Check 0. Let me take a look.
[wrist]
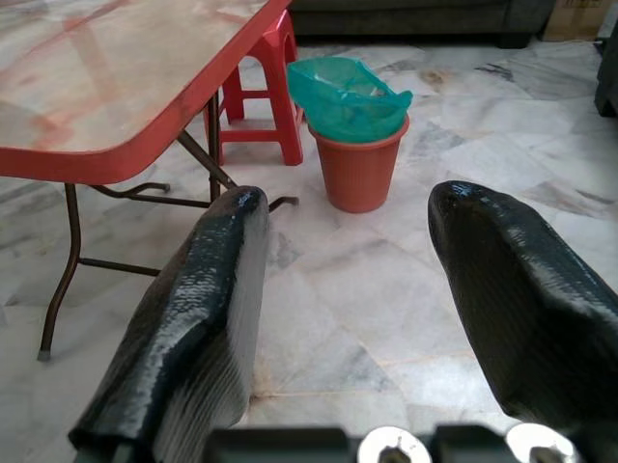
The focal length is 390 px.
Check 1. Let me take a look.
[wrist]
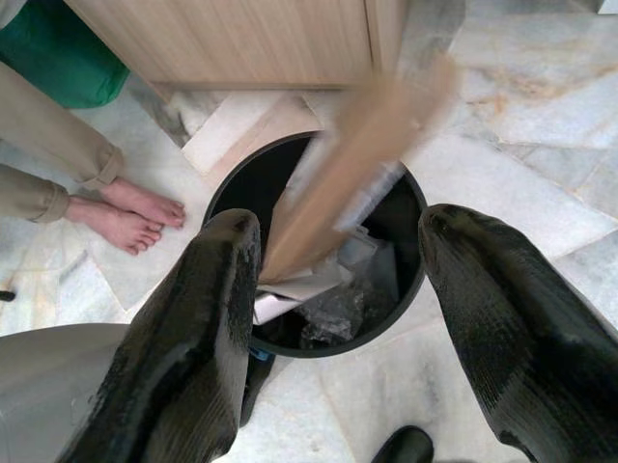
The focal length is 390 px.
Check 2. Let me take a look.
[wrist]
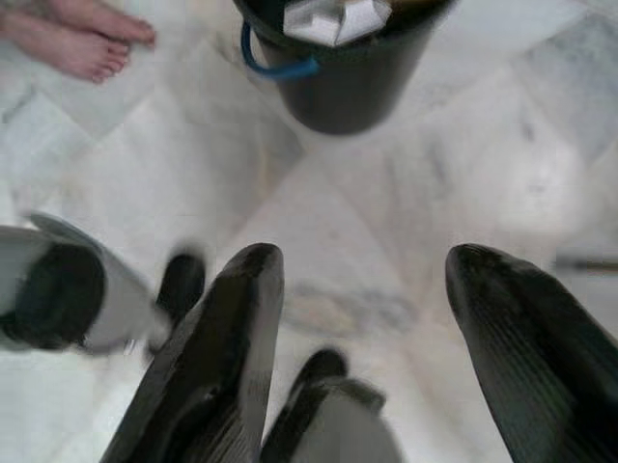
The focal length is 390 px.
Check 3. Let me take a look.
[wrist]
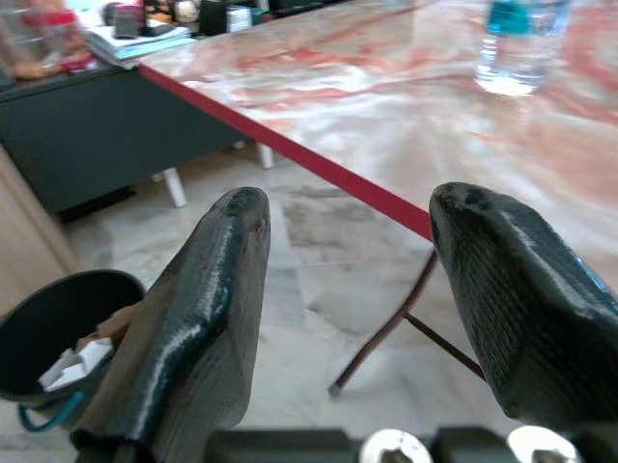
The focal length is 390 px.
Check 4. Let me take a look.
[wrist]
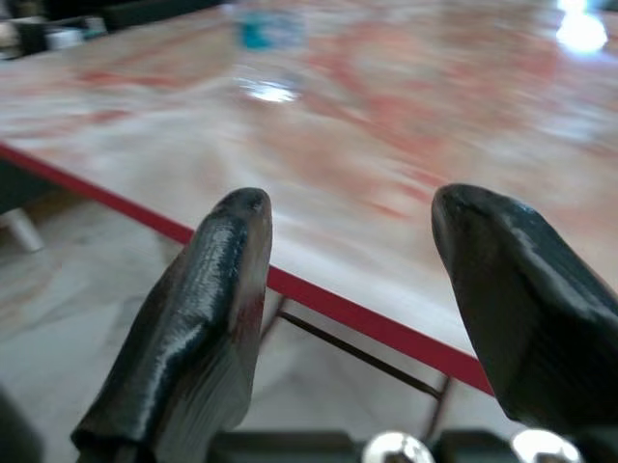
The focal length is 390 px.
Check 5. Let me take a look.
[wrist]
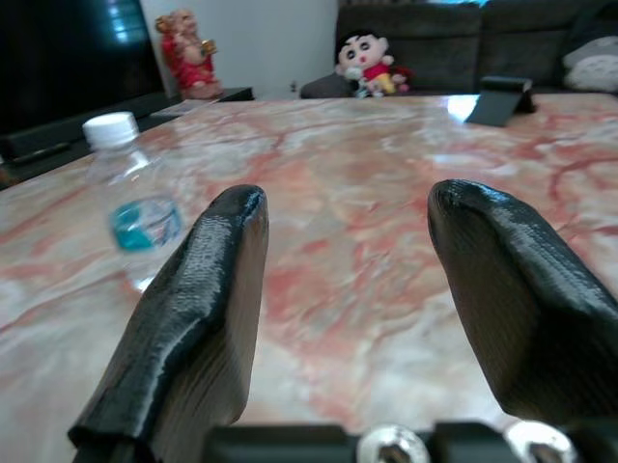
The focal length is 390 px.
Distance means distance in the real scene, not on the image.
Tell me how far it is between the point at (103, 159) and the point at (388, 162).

Around 349 mm

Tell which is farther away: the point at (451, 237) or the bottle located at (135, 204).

The bottle located at (135, 204)

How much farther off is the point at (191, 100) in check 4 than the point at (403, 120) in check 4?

Around 56 mm

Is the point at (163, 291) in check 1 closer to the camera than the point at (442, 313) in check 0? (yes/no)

Yes

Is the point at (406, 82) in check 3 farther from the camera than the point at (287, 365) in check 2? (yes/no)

No

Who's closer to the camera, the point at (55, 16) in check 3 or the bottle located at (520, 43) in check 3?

The bottle located at (520, 43) in check 3

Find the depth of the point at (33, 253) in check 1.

Around 928 mm

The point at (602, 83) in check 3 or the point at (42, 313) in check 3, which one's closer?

The point at (602, 83) in check 3

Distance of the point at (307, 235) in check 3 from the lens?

Around 1266 mm

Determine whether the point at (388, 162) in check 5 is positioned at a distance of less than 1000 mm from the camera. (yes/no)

Yes

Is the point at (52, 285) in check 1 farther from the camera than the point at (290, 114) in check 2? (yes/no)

Yes

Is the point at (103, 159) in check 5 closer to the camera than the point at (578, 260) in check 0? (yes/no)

No

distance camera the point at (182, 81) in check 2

Around 737 mm

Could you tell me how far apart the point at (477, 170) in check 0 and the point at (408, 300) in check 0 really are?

Around 543 mm

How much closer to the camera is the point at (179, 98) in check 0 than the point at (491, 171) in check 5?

248 mm

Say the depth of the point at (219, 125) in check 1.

Around 891 mm

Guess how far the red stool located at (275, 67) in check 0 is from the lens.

Around 1071 mm

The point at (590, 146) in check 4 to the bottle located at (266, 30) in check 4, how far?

Around 249 mm

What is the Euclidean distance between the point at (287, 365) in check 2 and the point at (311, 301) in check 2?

Around 112 mm

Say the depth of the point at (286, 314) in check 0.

Around 911 mm

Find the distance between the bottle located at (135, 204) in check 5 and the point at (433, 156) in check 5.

Around 377 mm

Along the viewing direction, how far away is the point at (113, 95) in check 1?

Around 1032 mm

